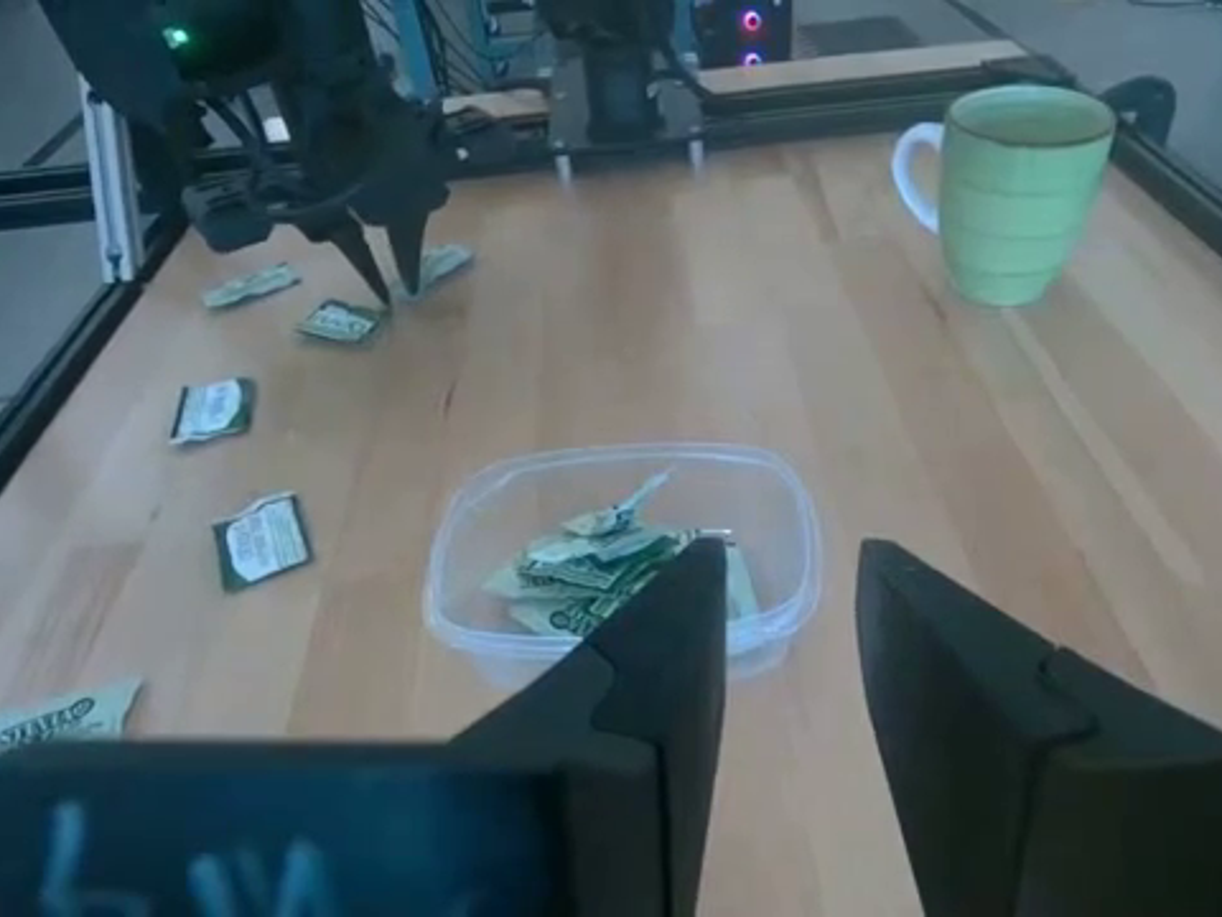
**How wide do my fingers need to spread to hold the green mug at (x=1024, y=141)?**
roughly 12.0 centimetres

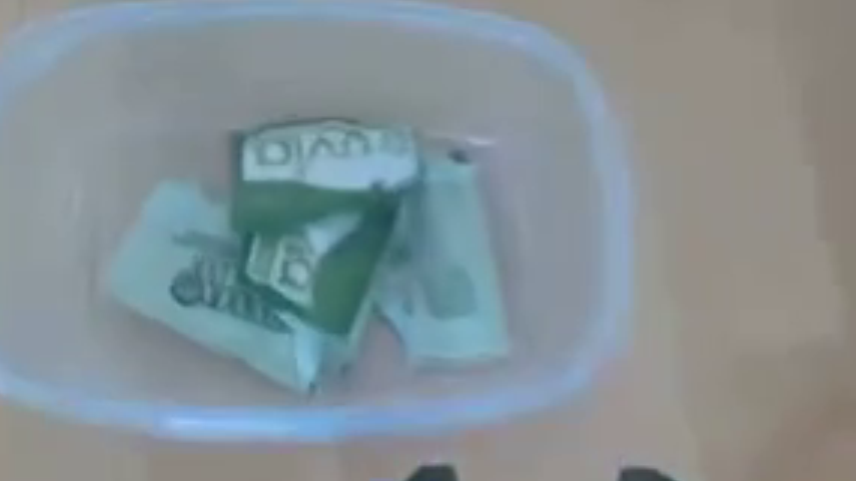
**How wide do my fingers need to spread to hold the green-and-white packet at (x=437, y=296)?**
roughly 2.8 centimetres

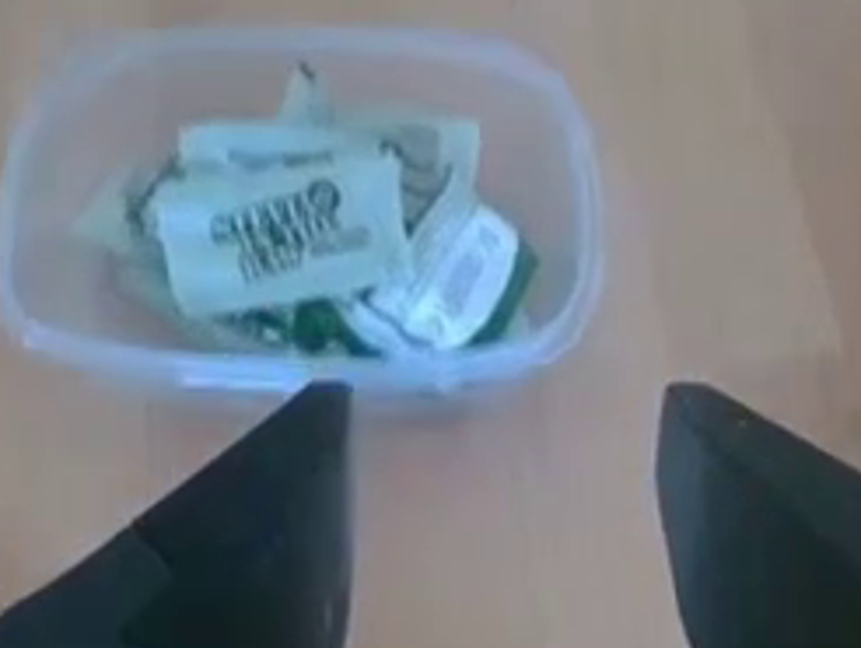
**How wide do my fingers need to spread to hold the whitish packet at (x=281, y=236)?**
roughly 3.3 centimetres

